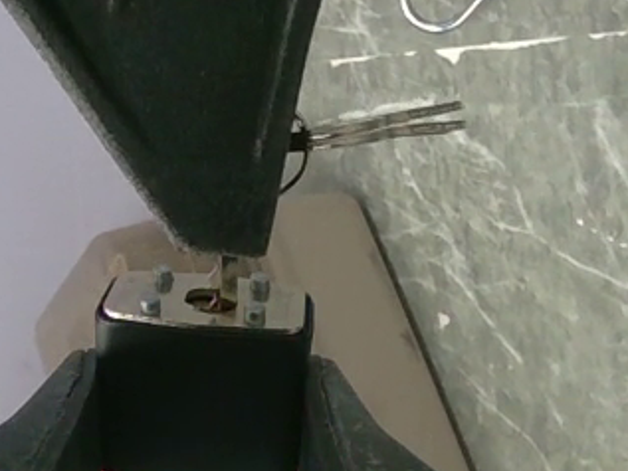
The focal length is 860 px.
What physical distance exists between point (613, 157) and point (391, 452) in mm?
405

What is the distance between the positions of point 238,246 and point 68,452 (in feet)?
0.117

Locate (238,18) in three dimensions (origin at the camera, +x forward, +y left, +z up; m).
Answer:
(0.104, 0.009, 0.026)

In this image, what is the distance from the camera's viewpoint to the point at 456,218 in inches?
22.42

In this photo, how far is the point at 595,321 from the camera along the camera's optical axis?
494mm

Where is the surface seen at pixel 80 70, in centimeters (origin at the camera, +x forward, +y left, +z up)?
(10.2, 2.8, 2.0)

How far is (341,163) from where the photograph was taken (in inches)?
25.95

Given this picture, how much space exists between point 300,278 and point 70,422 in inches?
18.60

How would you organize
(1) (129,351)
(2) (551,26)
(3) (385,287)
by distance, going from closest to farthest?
(1) (129,351) → (2) (551,26) → (3) (385,287)

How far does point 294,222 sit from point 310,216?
0.052ft

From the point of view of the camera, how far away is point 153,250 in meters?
0.554

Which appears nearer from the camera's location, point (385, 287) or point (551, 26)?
point (551, 26)

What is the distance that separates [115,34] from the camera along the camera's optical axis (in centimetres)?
10.2

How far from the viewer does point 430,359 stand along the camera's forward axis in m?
0.612

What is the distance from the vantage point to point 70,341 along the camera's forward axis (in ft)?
1.956

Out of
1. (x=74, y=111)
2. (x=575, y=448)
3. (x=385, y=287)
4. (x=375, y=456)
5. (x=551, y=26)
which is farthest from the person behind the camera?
(x=74, y=111)

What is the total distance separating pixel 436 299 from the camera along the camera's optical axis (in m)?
0.598

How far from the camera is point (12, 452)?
0.303ft

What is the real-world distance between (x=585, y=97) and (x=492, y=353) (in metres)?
0.177

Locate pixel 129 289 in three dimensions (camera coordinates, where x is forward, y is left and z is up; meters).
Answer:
(0.132, 0.029, -0.009)

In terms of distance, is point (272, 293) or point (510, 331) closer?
point (272, 293)

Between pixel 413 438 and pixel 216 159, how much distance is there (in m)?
0.486

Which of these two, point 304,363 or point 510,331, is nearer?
point 304,363
